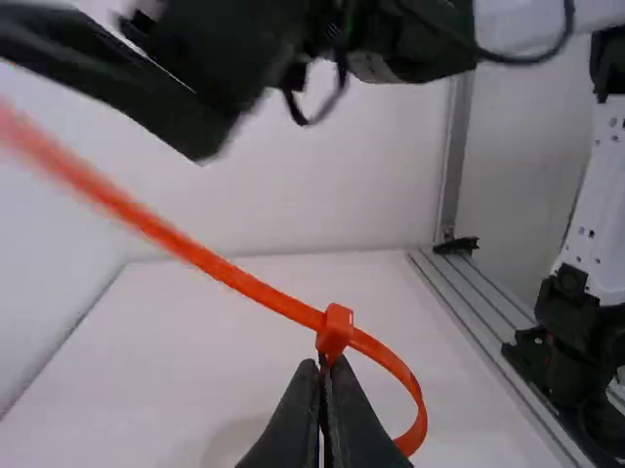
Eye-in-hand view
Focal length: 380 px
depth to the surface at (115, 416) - 48.6 cm
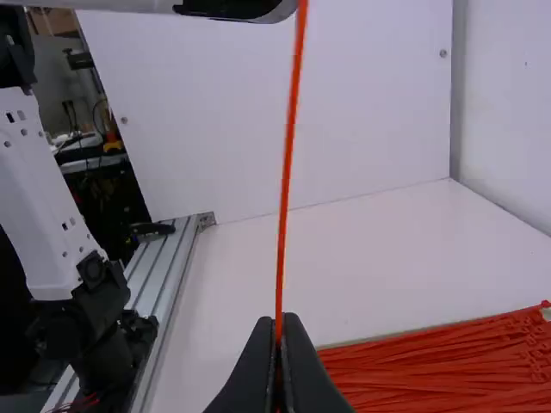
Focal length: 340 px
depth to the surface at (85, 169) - 158.9 cm
